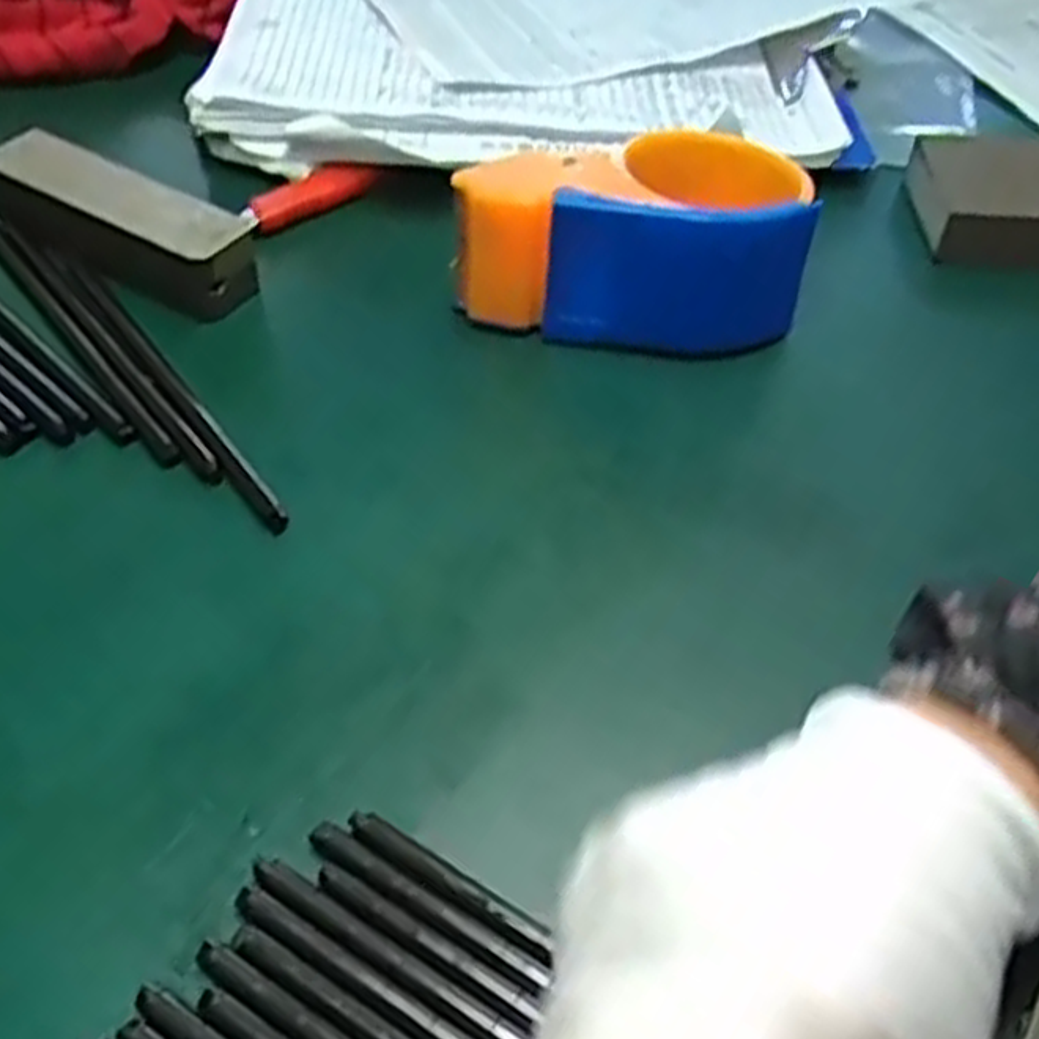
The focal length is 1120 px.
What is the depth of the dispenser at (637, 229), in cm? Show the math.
Edge pixels: (459, 242), (811, 242)
Physical span ~ 13.9 cm
Span in pixels = 811 - 459 = 352 px
Distance from the camera = focal length * physical span / span in pixels = 1120 * 13.9 / 352 = 44.2 cm
